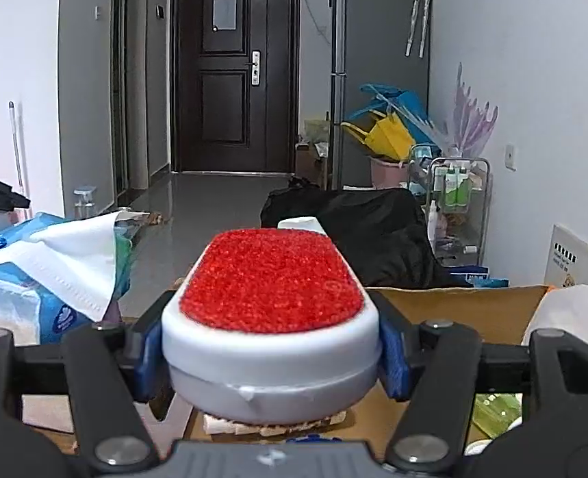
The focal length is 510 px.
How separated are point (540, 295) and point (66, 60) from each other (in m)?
2.62

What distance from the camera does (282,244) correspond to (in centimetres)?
14.7

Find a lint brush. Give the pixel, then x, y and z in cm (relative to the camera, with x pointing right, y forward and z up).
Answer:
(269, 315), at (-0.5, 11.0, -1.7)

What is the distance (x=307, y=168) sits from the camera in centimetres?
425.2

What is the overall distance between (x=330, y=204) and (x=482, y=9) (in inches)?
44.94

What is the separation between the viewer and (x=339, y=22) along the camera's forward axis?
267.0cm

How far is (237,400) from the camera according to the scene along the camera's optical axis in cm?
10.2

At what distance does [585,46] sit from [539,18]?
1.031ft

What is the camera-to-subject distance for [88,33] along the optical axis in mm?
2633

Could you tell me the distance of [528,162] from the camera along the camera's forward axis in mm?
1550

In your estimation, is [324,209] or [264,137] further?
[264,137]

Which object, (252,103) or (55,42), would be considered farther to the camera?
(252,103)

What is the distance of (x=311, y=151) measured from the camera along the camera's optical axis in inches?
166.12

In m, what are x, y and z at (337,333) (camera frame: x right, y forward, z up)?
(0.009, 0.107, -0.020)

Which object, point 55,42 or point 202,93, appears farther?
point 202,93

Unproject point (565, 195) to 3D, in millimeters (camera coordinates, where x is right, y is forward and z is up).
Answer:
(772, 1311, 104)

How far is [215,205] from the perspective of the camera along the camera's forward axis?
3.62 m

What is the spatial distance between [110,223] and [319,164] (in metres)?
3.68
